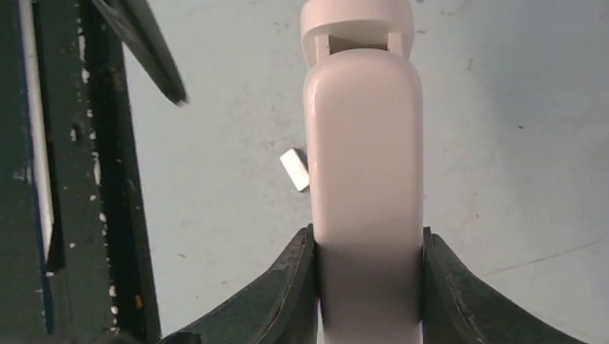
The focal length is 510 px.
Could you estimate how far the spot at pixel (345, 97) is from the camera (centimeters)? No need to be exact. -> 11 centimeters
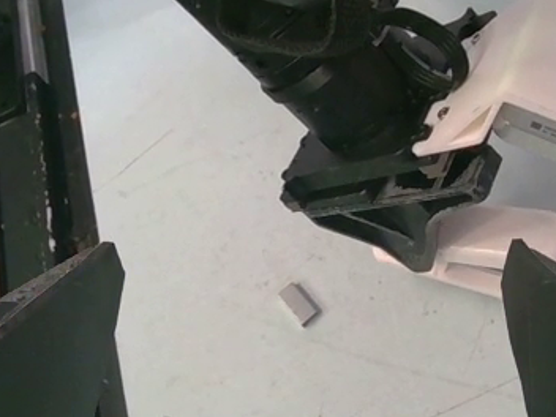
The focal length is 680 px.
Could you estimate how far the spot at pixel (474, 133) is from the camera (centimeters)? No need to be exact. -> 23 centimeters
